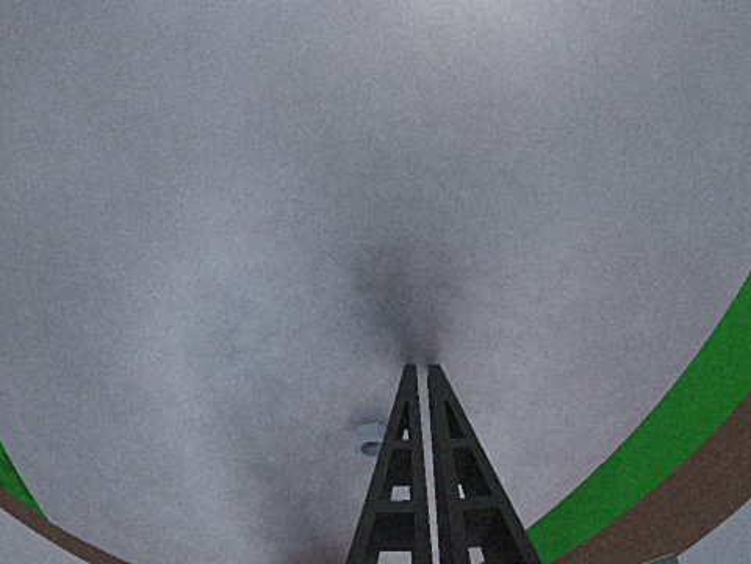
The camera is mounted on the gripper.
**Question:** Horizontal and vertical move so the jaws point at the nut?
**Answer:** Left by 22 mm, then down by 31 mm.

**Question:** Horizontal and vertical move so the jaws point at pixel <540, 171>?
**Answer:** Right by 36 mm, then up by 76 mm.

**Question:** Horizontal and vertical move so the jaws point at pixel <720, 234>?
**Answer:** Right by 132 mm, then up by 58 mm.

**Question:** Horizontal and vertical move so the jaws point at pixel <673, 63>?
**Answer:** Right by 88 mm, then up by 121 mm.

